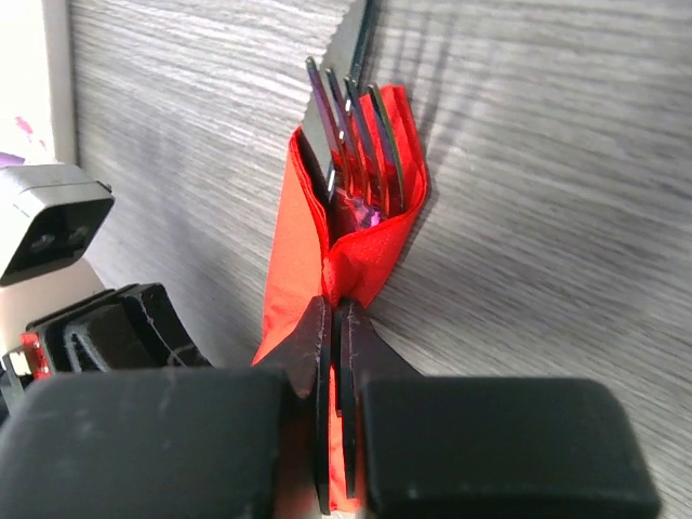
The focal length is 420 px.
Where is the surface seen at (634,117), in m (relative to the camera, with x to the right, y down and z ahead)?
(0.058, -0.029, 0.085)

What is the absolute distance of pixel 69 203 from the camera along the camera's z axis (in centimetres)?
15.9

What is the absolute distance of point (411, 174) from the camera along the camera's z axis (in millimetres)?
120

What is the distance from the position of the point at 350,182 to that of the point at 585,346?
0.260 ft

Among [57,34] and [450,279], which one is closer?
[450,279]

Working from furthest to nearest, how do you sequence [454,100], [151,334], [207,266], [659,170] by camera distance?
[207,266] > [151,334] > [454,100] > [659,170]

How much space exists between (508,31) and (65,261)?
0.19m

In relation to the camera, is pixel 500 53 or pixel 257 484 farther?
pixel 500 53

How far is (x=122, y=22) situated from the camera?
18.3cm

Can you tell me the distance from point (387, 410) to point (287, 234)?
129 millimetres

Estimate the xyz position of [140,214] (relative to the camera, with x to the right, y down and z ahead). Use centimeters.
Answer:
(-11.7, -2.5, 23.8)

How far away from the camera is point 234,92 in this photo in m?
0.16

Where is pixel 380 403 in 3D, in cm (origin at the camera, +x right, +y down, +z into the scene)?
(0.3, 1.1, 3.3)

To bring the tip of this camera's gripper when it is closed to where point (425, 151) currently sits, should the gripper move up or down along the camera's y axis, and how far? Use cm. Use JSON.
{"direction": "up", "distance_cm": 4.7}

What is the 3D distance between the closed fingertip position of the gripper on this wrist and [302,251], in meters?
0.03

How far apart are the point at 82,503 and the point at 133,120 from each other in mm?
216

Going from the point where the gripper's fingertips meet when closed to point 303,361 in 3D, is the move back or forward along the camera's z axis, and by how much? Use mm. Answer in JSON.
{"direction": "back", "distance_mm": 61}

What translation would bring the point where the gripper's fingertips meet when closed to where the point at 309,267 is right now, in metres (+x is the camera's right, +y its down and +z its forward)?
(-0.011, -0.015, 0.001)

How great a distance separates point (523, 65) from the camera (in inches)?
3.70

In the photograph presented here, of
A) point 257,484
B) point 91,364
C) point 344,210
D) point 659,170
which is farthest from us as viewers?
point 91,364

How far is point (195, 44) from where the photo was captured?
159mm

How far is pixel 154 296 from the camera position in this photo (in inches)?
7.81

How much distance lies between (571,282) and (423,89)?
0.203 ft

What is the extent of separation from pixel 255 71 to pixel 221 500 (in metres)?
0.14

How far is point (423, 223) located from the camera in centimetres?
12.5

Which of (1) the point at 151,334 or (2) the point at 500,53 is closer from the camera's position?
(2) the point at 500,53

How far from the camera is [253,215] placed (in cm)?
17.4
